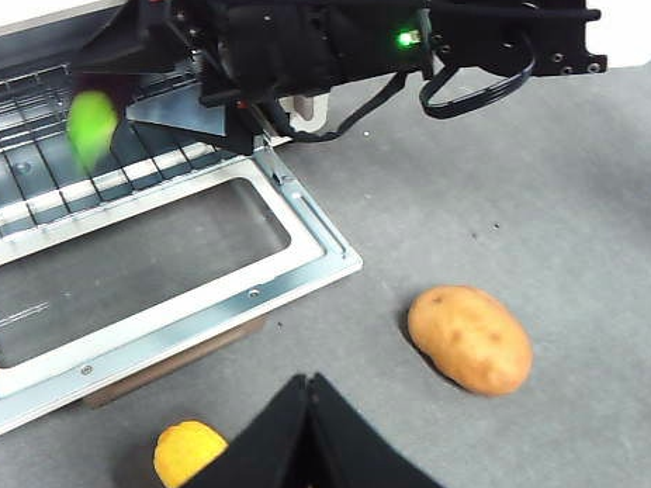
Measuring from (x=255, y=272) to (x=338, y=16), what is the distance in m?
0.203

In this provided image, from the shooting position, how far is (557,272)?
0.543 metres

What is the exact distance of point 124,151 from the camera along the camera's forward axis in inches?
20.12

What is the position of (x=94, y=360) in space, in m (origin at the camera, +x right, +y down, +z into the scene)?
(-0.150, 0.076, 0.409)

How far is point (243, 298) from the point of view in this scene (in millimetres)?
447

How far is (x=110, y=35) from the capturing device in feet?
1.219

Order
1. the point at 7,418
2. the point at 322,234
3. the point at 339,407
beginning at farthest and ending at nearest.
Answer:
the point at 322,234, the point at 7,418, the point at 339,407

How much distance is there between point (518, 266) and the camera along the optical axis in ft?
1.783

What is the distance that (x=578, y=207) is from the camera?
590 mm

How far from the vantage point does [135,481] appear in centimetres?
41.2

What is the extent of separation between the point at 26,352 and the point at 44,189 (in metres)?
0.131

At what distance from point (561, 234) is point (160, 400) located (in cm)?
36.6

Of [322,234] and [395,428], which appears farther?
[322,234]

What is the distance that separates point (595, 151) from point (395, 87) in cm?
30.7

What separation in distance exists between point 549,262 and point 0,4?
445mm

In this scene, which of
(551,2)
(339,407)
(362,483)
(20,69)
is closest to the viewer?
(362,483)

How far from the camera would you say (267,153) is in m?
0.544

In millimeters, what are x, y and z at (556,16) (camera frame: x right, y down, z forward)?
(102, -101, 291)

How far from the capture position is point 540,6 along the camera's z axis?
0.985 ft

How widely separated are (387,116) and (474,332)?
288 millimetres

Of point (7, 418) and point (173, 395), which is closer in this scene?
point (7, 418)

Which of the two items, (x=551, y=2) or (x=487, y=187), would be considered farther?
(x=487, y=187)

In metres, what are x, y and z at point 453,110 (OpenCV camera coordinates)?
(0.072, -0.075, 0.364)
